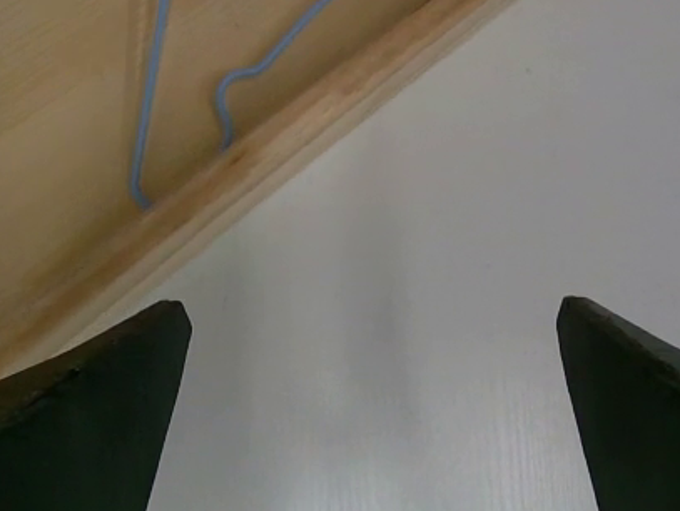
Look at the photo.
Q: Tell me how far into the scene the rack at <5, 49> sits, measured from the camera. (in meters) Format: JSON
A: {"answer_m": 0.316}
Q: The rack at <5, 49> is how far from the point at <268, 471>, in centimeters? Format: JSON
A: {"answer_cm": 23.5}
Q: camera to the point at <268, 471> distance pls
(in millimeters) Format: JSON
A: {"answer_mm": 295}
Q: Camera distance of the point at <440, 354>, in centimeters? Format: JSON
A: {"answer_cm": 31.4}
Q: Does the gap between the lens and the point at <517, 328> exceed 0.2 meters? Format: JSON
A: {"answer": true}
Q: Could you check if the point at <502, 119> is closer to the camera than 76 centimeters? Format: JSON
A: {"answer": true}
